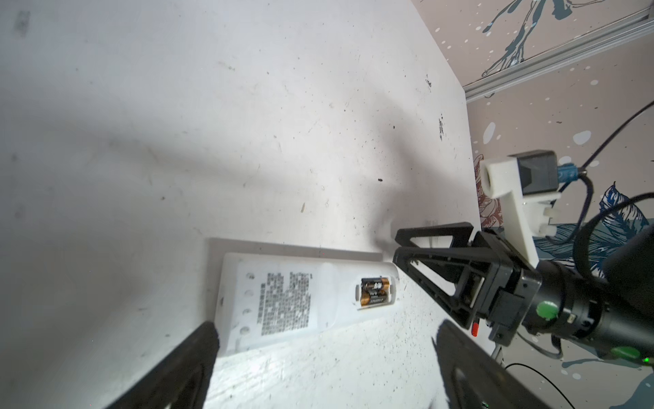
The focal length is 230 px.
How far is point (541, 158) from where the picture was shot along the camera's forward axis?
0.180 metres

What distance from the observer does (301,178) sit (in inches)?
7.37

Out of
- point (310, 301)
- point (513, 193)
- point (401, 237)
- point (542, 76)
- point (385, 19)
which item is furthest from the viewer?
point (542, 76)

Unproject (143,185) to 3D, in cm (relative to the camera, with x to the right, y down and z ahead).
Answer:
(-8.9, -0.6, 11.3)

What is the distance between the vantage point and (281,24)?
0.194 metres

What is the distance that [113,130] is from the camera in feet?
0.352

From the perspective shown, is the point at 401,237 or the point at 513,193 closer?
the point at 513,193

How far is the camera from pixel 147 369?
10.7 cm

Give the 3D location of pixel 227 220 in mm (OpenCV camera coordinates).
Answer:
(-60, 12, 141)

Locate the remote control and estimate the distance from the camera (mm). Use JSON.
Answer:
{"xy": [283, 300], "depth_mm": 143}

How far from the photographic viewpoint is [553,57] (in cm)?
62.9

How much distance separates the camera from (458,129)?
24.33 inches

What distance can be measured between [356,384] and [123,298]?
19.1 centimetres

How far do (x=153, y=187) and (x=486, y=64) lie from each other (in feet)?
2.883

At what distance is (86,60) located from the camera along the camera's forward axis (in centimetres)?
10.3

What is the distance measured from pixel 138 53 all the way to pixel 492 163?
249 mm

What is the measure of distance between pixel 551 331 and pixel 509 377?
0.199 meters

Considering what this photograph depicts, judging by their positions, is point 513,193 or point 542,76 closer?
point 513,193
